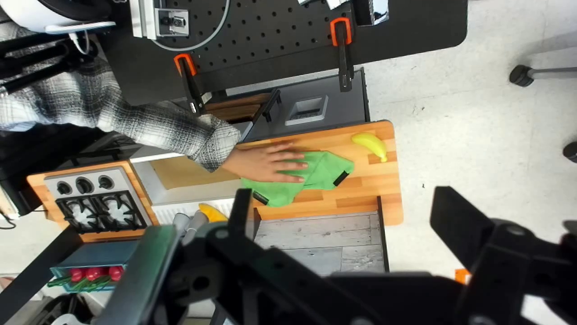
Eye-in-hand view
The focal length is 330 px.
Question: How far does the green towel lie from the point of view of this shot? Answer in centimetres.
Answer: 80.2 cm.

Question: Does the small wooden countertop at (360, 192) lie beyond 30 cm of the camera? Yes or no?
Answer: Yes.

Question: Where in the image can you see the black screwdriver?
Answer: No black screwdriver visible.

